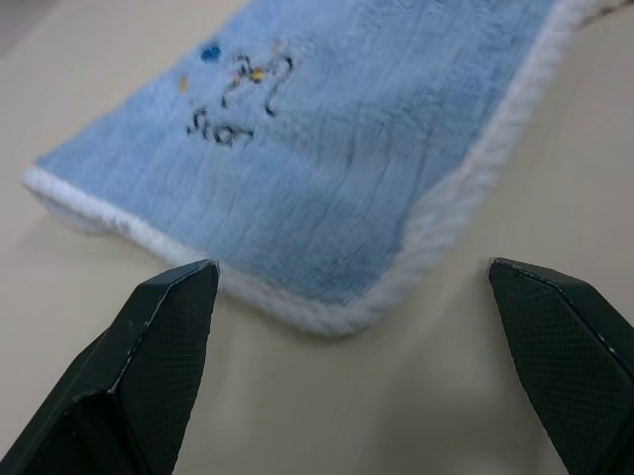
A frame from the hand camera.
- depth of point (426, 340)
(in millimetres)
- roughly 99 millimetres
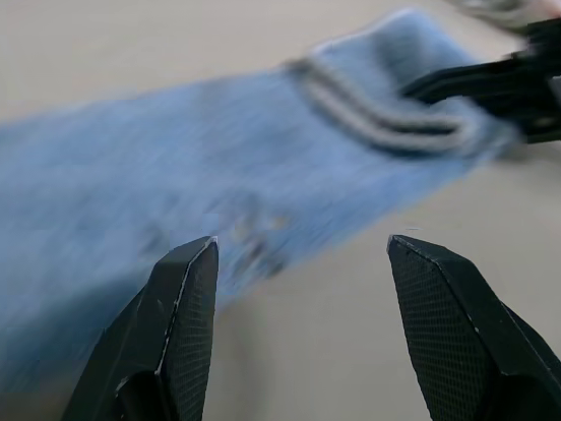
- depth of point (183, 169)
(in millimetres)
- roughly 160 millimetres
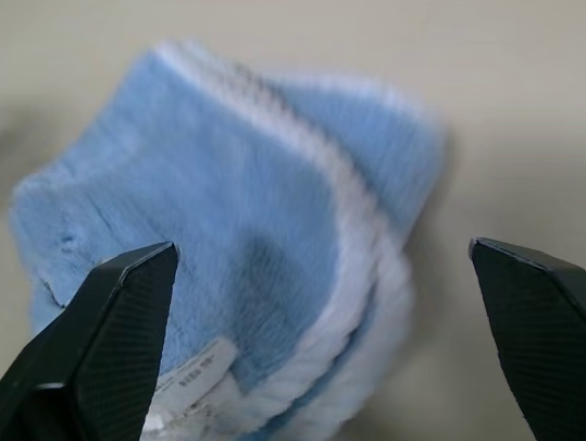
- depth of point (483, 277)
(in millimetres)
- roughly 95 millimetres
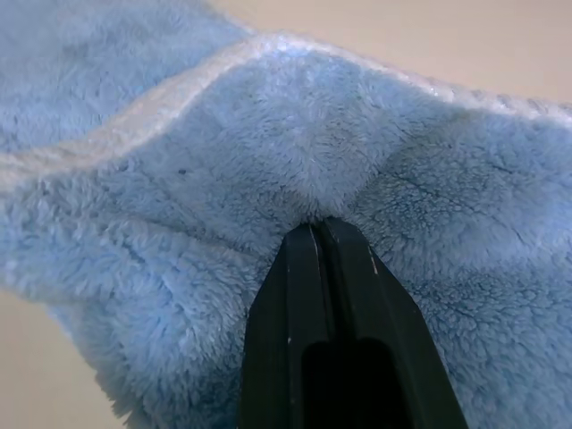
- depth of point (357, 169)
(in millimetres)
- roughly 95 millimetres
